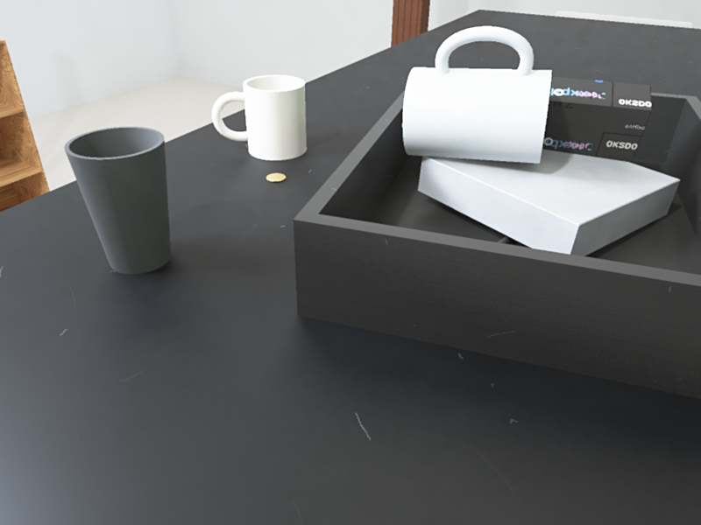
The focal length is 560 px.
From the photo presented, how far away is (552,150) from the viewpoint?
1.767 ft

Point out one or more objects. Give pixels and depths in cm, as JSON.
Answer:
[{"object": "mug", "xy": [269, 116], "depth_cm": 60.3}, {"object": "cup", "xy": [125, 193], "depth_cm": 38.9}, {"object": "box", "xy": [552, 197], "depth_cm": 44.3}]

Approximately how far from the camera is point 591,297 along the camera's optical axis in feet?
1.04

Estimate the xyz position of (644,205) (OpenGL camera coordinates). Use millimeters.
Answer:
(244, 48, -467)

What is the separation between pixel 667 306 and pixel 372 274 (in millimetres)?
166

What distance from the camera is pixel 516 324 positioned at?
0.34 meters

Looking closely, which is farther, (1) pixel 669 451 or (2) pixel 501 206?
(2) pixel 501 206

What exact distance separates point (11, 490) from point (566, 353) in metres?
0.31

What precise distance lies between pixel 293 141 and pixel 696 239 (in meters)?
0.41

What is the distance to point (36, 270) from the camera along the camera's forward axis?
0.43 metres

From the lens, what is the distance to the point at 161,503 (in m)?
0.27

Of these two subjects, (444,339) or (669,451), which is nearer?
(669,451)

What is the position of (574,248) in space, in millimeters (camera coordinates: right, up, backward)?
(166, 11, -416)

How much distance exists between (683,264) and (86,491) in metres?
0.45

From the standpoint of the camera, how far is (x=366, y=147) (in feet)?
1.50

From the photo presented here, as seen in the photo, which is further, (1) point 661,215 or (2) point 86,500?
(1) point 661,215

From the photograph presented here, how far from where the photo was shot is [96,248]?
463mm

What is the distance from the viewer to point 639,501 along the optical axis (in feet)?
0.89
